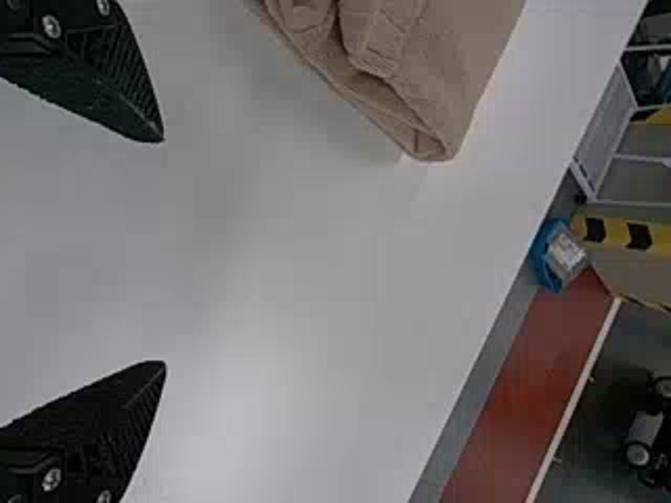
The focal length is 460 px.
Between point column 525, row 428 and point column 550, row 164, the one more in the foreground is point column 550, row 164.
Between point column 282, row 216 and point column 556, row 250, the one more in the foreground is point column 282, row 216.
Between point column 217, row 388 and point column 506, row 355, the one more in the foreground is point column 217, row 388.
The direct distance between point column 217, row 388 and point column 609, row 273 works out to 8.5 feet.
From where the picture was taken, point column 609, row 273 is about 7.9 feet away.
As the crow flies, point column 550, row 164 to point column 282, row 216 is 1.1 feet.
The distance from point column 525, row 428 to point column 506, row 355 is 1.8 feet.
